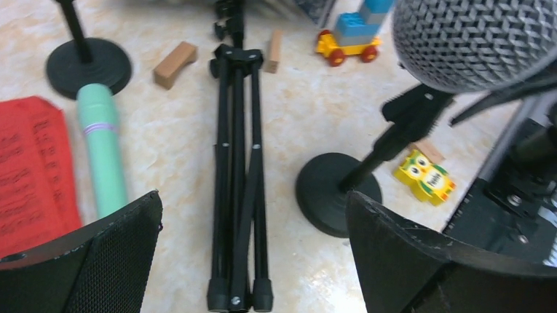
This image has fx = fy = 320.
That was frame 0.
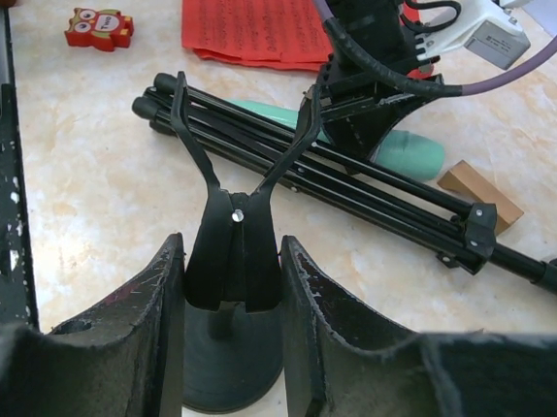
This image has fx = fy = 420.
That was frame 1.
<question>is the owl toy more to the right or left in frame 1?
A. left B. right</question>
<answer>A. left</answer>
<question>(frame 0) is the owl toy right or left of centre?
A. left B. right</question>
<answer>B. right</answer>
